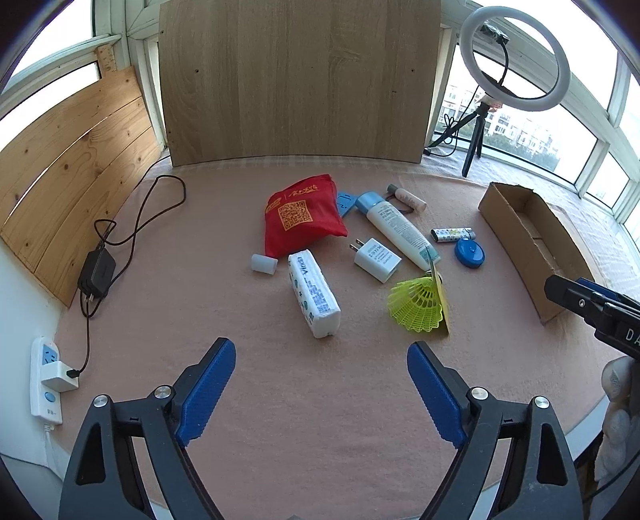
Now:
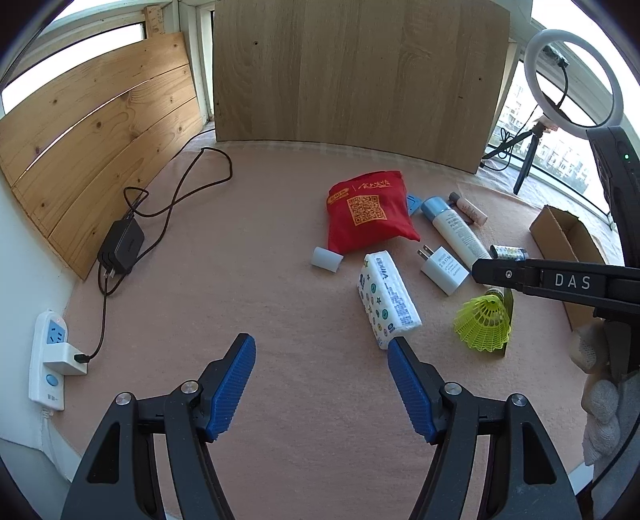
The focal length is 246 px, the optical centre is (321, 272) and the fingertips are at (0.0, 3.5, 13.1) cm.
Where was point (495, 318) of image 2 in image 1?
[433, 299]
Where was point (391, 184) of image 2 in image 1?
[318, 188]
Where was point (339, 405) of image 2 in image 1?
[281, 390]
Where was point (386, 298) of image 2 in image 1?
[305, 291]
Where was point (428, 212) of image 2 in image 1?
[362, 207]
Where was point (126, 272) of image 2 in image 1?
[102, 295]
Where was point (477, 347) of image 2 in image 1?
[415, 328]
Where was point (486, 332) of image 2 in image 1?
[424, 313]
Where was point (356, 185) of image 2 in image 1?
[287, 193]
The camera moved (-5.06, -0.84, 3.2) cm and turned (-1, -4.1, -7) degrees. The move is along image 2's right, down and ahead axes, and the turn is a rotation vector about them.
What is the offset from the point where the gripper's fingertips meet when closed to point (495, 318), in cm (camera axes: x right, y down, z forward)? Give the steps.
Match in image 1: (433, 299)
Lens distortion: too large to triangulate
Estimated depth ≈ 19.7 cm
Right of the camera ≈ 17.3 cm
Down from the camera ≈ 4.6 cm
Offset = (right, down, depth) − fingertips = (17.3, 4.6, 19.7) − (0.0, 3.5, 13.1) = (17.3, 1.1, 6.6) cm
Would closing now pinch that exact spot? no
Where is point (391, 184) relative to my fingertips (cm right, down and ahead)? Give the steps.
Match in image 1: (318, 188)
Lens distortion: too large to triangulate
Estimated depth ≈ 26.8 cm
Right of the camera ≈ 8.2 cm
Down from the camera ≈ -10.4 cm
Offset = (right, down, depth) − fingertips = (8.2, -10.4, 26.8) − (0.0, 3.5, 13.1) = (8.2, -13.9, 13.7) cm
Would closing now pinch that exact spot? no
